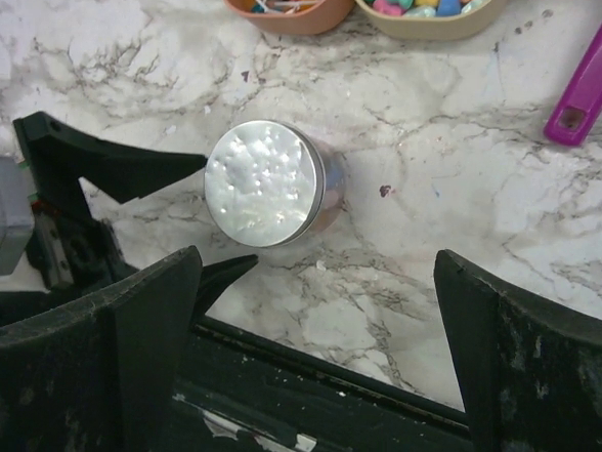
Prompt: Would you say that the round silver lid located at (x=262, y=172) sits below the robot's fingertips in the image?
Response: No

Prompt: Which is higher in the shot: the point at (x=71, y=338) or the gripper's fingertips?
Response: The gripper's fingertips

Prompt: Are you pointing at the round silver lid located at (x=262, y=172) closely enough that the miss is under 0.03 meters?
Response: No

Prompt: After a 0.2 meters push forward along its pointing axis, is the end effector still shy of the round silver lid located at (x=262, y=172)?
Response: No

